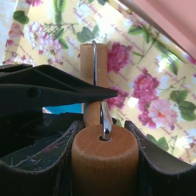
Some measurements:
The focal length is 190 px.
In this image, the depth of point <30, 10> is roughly 27.7 cm.
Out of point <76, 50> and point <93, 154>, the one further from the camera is point <76, 50>.
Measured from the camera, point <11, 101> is 12.8 cm away.
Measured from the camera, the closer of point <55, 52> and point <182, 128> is point <182, 128>.
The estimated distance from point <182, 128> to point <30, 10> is 25.3 cm.
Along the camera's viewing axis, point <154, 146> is 9.3 cm out.
